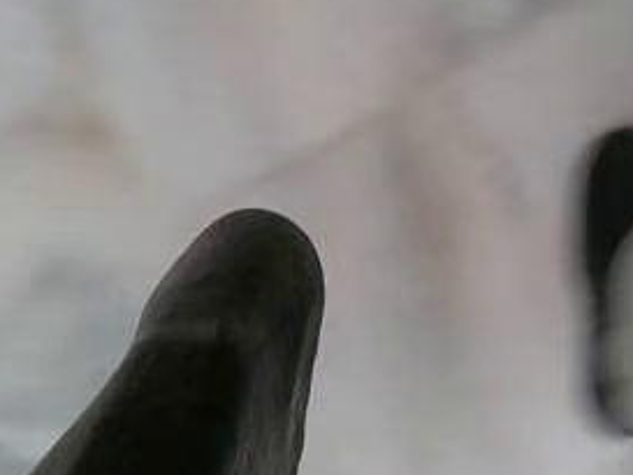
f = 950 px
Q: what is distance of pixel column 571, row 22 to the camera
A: Pixel column 571, row 22 sits about 58.0 cm away.
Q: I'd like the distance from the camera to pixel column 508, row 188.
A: Roughly 59.9 cm from the viewpoint.
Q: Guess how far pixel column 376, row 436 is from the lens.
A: Around 63.5 cm.
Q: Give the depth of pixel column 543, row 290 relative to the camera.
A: It's about 59.8 cm away.
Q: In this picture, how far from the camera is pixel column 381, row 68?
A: It's 61.3 cm away.
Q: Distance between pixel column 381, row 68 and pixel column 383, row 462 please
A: It comes to 26.2 cm.
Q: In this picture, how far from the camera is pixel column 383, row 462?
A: Estimated at 63.8 cm.
